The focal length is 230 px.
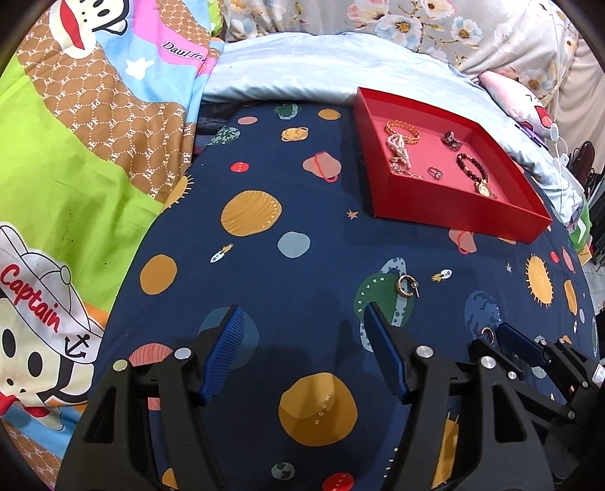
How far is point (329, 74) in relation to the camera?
1.177 feet

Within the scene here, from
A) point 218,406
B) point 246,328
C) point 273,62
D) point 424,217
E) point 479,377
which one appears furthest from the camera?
point 273,62

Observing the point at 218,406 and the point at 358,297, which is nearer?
the point at 218,406

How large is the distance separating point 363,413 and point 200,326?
0.12 meters

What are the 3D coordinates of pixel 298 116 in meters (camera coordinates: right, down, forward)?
(-0.007, -0.193, 0.312)

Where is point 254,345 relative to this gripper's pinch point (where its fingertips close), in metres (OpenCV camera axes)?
(-0.030, 0.028, 0.003)

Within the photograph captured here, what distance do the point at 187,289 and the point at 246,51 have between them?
707 millimetres

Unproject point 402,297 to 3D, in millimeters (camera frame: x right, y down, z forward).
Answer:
(74, 38, 157)

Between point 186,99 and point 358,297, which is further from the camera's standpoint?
point 186,99

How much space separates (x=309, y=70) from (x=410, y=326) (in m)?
0.47

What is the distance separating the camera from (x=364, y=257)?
0.17 m

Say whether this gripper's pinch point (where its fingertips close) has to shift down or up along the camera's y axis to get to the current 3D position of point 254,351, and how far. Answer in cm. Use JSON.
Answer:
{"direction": "down", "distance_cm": 3.1}

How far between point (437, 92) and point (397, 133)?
1.163 feet

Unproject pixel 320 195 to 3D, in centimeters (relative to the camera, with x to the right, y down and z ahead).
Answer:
(1.6, -4.6, 21.1)

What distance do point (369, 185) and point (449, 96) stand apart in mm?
517

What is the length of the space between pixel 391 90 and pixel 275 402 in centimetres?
47.8

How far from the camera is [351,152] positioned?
0.846 feet

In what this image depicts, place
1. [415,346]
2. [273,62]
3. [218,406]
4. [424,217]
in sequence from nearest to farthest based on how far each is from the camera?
[415,346], [218,406], [424,217], [273,62]

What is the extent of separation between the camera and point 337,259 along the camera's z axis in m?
0.17

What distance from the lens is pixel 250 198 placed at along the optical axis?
0.21 m

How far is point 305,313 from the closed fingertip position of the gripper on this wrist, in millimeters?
20

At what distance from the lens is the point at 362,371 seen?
0.13 metres

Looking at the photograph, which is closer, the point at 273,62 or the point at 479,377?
the point at 479,377

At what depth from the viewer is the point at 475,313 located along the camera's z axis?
0.489 feet

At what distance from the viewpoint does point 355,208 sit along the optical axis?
0.20 meters

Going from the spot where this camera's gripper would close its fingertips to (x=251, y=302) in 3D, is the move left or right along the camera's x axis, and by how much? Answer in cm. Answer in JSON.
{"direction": "left", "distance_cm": 3.4}

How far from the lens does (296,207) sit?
0.660 feet
